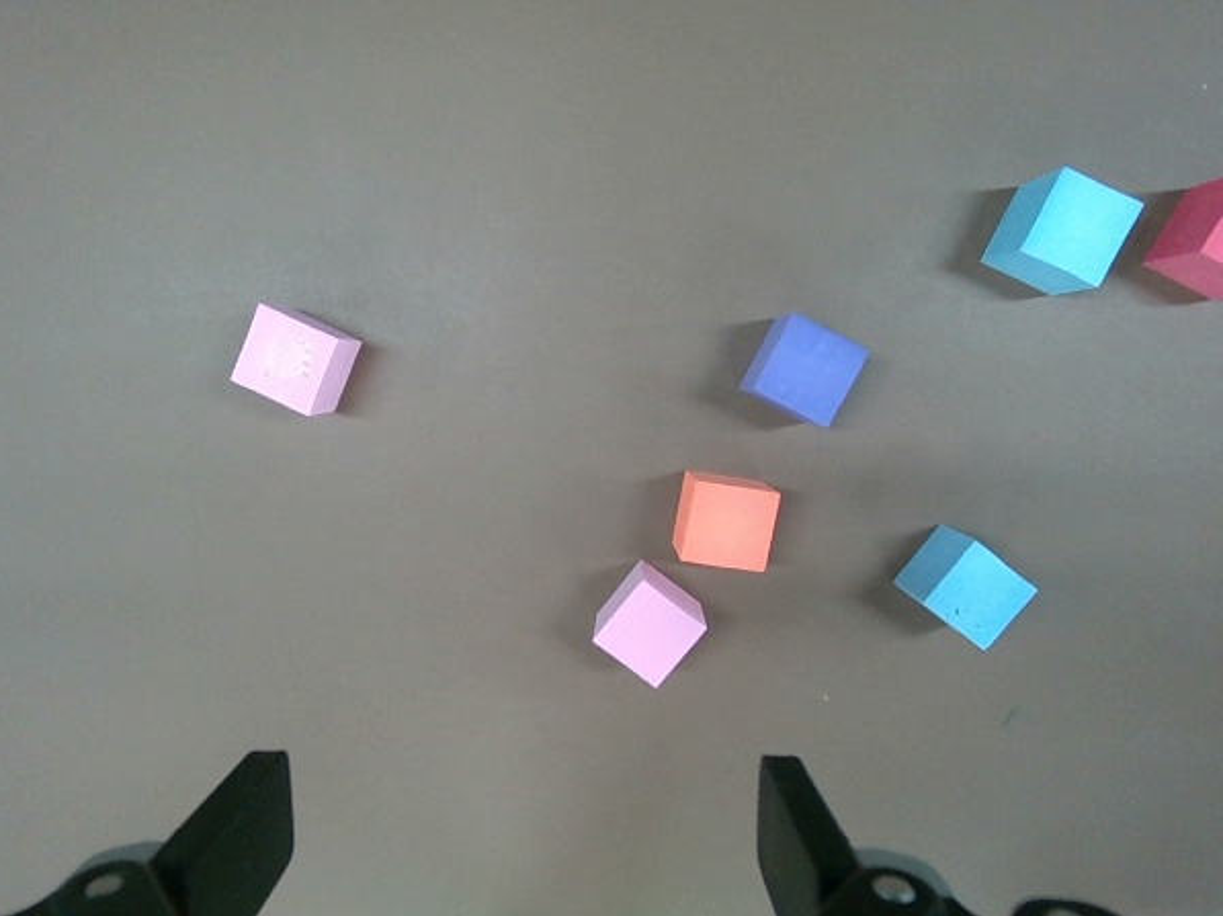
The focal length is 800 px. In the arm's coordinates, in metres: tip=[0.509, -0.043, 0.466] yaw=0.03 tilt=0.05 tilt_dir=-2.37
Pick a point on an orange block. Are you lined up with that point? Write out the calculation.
Orange block: at (724, 513)
Spot straight below the gripper: (585, 505)
Offset right in the image ≈ 0.102 m
Offset up in the image ≈ 0.001 m
Image right, in the arm's axes = (cos(yaw), sin(yaw)) = (cos(0.03), sin(0.03)) = (1.000, 0.030)
Image up, in the arm's axes = (-sin(yaw), cos(yaw)) = (-0.030, 1.000)
Move = offset right × image right + offset up × image up = 0.102 × (1.000, 0.030) + 0.001 × (-0.030, 1.000) = (0.102, 0.004) m
New position = tip + move = (0.509, -0.043) + (0.102, 0.004) = (0.611, -0.039) m
Length of the move = √(0.102² + 0.004²) = 0.102 m
Lined up (within 0.02 m)? 0.102 ≥ 0.02, so no
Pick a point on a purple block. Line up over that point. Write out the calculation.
Purple block: at (652, 623)
Spot straight below the gripper: (585, 505)
Offset right in the image ≈ 0.050 m
Offset up in the image ≈ -0.080 m
Image right, in the arm's axes = (cos(yaw), sin(yaw)) = (cos(0.03), sin(0.03)) = (1.000, 0.030)
Image up, in the arm's axes = (-sin(yaw), cos(yaw)) = (-0.030, 1.000)
Move = offset right × image right + offset up × image up = 0.050 × (1.000, 0.030) + (-0.080) × (-0.030, 1.000) = (0.052, -0.079) m
New position = tip + move = (0.509, -0.043) + (0.052, -0.079) = (0.561, -0.122) m
Length of the move = √(0.052² + (-0.079)²) = 0.095 m
Lined up to begin with (within 0.02 m)? 0.095 ≥ 0.02, so no
